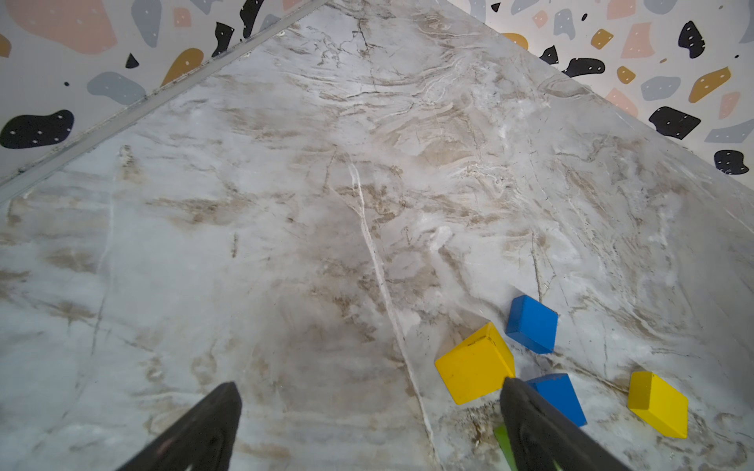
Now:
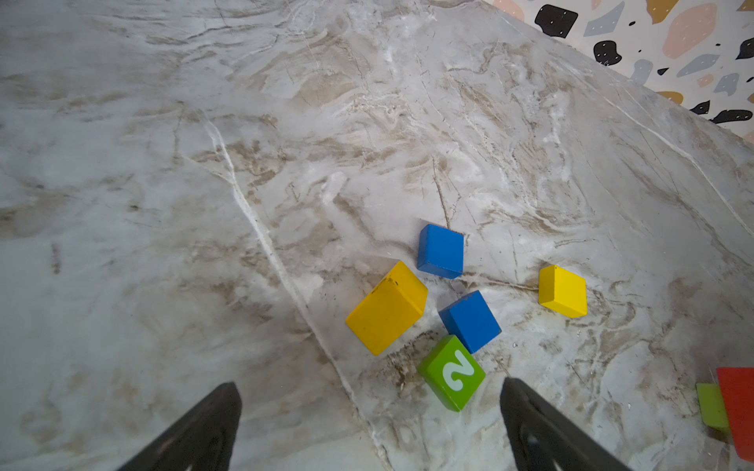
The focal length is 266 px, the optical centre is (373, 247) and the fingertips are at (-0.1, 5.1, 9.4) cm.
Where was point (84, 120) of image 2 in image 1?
[270, 147]
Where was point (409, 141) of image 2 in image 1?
[512, 212]
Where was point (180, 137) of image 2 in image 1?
[330, 172]
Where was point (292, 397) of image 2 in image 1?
[381, 417]
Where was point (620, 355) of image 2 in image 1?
out of view
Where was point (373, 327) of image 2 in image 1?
[461, 377]
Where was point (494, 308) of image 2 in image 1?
[579, 397]
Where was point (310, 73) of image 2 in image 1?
[434, 137]
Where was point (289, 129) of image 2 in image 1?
[411, 181]
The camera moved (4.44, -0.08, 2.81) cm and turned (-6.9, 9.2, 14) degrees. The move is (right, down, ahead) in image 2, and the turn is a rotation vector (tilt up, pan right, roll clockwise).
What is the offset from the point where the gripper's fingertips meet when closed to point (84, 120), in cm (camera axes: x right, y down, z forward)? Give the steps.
Match in image 1: (270, 147)
Lens distortion: small
With the camera's turn undone = (270, 147) rotated by (6.9, -9.2, -14) degrees = (181, 136)
Shift in x = 181 − 84 = 97 px
Pixels from centre = 181 − 373 = -192 px
Depth = (focal length × move right − pixels from centre × move ahead) ÷ shift = (266 × 4.44 − (-192) × 2.81) ÷ 97 = (1181.04 − (-539.52)) ÷ 97 = 1720.56 ÷ 97 = 17.7 cm
Right of the camera ≈ -19.2 cm
Down from the camera ≈ -8.0 cm
Offset = (right, down, depth) − fingertips = (-19.2, -8.0, 17.7) − (-0.1, 5.1, 9.4) = (-19.1, -13.1, 8.3) cm
If I closed now, would that point be between the fingertips? no
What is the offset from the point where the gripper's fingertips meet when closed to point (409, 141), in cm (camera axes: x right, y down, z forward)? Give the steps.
Match in image 1: (512, 212)
Lens distortion: small
With the camera's turn undone = (512, 212) rotated by (6.9, -9.2, -14) degrees = (449, 156)
Shift in x = 449 − 409 = 40 px
Pixels from centre = 449 − 373 = 76 px
Depth = (focal length × move right − pixels from centre × move ahead) ÷ shift = (266 × 4.44 − 76 × 2.81) ÷ 40 = (1181.04 − 213.56) ÷ 40 = 967.48 ÷ 40 = 24.2 cm
Right of the camera ≈ 3.3 cm
Down from the camera ≈ -9.0 cm
Offset = (right, down, depth) − fingertips = (3.3, -9.0, 24.2) − (-0.1, 5.1, 9.4) = (3.4, -14.1, 14.8) cm
If I closed now, would that point be between the fingertips? no
